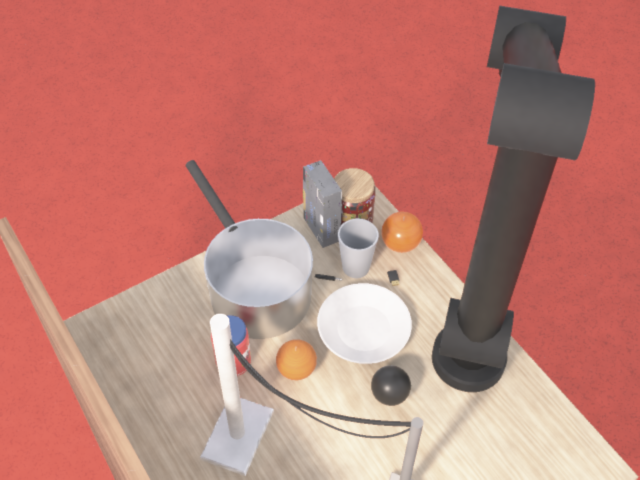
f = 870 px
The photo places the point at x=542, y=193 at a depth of 117 centimetres.
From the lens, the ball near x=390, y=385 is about 149 centimetres away.
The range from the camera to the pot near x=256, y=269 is 171 centimetres.
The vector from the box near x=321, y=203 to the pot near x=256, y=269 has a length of 19 centimetres.
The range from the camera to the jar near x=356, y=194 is 168 centimetres.
